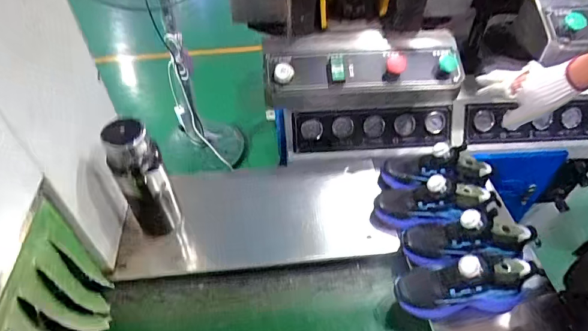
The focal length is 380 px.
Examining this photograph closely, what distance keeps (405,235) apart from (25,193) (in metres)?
0.601

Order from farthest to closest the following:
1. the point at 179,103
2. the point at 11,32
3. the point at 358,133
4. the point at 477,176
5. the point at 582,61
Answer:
the point at 179,103
the point at 358,133
the point at 477,176
the point at 582,61
the point at 11,32

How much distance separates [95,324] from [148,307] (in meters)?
0.088

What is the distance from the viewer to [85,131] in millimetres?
636

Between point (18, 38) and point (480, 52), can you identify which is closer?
point (18, 38)

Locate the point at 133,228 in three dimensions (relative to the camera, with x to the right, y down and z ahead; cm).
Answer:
(-32.7, 12.9, 78.4)

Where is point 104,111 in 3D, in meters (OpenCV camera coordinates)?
(-0.336, -0.096, 0.681)

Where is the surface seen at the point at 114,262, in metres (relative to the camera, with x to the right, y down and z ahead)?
(-0.323, 0.175, 0.692)

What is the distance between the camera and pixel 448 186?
0.679m

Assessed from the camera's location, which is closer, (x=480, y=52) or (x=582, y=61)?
(x=582, y=61)

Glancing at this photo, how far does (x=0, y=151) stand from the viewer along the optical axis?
452 millimetres

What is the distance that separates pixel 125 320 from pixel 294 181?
1.441 ft

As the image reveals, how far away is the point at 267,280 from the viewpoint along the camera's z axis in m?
0.700

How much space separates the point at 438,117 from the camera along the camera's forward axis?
0.967m

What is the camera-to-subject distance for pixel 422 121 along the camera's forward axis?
0.972 meters

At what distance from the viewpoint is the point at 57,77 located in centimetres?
59.6

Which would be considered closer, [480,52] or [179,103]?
[480,52]

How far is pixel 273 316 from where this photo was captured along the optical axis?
67.5cm

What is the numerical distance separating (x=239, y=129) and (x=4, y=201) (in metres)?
1.495

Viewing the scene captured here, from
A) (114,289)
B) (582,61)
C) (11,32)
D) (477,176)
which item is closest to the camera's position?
(11,32)

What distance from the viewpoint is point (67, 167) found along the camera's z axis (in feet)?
1.953

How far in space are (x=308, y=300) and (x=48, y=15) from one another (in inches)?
24.15

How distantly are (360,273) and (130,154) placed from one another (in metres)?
0.449
